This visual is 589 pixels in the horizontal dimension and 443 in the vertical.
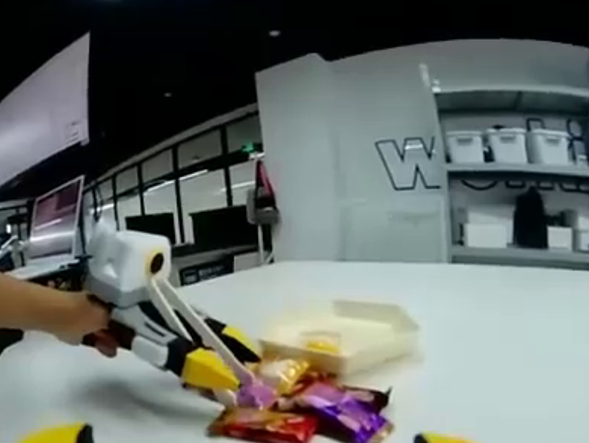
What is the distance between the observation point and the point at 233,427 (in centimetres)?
20.4

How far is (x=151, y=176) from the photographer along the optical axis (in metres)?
4.634

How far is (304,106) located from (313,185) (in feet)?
2.396

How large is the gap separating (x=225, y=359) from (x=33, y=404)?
0.234 m

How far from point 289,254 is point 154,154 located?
3084 millimetres

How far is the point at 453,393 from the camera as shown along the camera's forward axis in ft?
0.802

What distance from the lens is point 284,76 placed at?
110.98 inches

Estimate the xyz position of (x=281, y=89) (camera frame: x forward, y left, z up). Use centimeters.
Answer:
(283.7, 8.3, 125.2)

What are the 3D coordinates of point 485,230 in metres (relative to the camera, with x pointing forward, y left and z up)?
(1.958, -1.344, 0.008)

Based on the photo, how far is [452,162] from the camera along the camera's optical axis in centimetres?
194.4

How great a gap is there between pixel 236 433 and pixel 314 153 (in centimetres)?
265.0

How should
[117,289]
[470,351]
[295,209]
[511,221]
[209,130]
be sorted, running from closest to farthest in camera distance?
1. [117,289]
2. [470,351]
3. [511,221]
4. [295,209]
5. [209,130]

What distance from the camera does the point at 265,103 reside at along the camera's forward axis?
114.83 inches

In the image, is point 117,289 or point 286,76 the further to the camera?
point 286,76

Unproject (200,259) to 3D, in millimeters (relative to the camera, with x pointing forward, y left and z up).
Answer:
(2336, 715, -278)

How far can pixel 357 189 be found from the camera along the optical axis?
2748 millimetres

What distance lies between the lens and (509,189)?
2120 mm

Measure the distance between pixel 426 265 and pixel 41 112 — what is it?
4.275ft

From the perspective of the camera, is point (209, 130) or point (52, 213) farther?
point (209, 130)

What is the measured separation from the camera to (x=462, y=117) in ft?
7.357

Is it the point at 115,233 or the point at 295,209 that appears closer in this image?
the point at 115,233

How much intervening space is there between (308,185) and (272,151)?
476 millimetres

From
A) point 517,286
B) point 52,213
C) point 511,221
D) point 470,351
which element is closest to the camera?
point 470,351
